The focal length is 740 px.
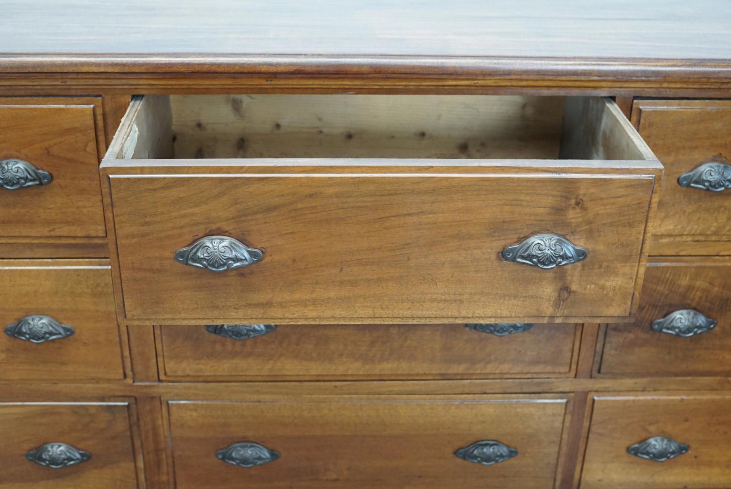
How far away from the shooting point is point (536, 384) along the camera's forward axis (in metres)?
1.01

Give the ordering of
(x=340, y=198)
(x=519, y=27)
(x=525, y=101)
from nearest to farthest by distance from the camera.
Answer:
(x=340, y=198) < (x=519, y=27) < (x=525, y=101)

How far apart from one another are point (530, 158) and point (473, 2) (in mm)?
252

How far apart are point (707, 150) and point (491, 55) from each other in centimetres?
28

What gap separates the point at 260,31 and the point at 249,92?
4.5 inches

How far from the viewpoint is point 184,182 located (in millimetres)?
695

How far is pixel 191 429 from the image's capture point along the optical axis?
3.35 ft

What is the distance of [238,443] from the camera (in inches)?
40.6

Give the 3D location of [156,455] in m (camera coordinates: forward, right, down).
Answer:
(1.04, -0.29, 0.30)

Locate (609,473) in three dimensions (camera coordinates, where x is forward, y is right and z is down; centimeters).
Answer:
(108, 36, 33)

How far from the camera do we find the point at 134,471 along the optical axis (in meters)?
1.06

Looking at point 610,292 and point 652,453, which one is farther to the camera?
point 652,453

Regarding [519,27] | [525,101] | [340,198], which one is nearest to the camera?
[340,198]

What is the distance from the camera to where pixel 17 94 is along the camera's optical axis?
2.69 ft

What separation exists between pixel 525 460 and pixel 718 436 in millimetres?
278

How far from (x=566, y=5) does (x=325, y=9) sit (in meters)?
0.34

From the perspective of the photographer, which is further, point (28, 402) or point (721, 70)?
point (28, 402)

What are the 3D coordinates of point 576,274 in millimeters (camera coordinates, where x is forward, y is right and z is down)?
(752, 215, 30)

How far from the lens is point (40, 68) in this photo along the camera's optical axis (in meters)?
0.79

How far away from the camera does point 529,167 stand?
0.70m

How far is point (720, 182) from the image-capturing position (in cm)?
86

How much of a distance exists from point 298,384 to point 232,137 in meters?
0.38

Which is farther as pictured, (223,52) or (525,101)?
(525,101)
